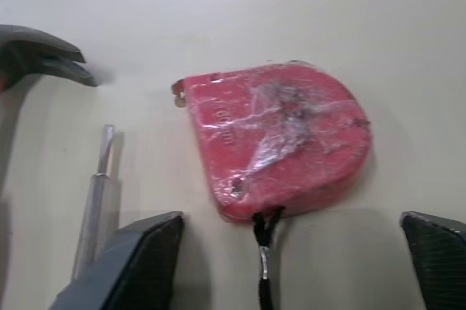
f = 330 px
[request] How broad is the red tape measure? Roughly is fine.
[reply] 2 inches
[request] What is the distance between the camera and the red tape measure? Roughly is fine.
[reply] 4 inches
